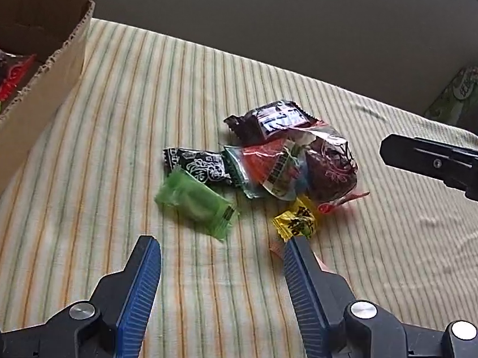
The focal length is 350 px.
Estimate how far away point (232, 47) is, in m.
0.733
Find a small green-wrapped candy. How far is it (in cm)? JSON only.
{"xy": [196, 205], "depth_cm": 19.5}
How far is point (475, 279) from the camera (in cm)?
24.6
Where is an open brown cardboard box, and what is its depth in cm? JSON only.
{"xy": [14, 141], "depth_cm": 14.2}
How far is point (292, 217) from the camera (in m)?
0.208
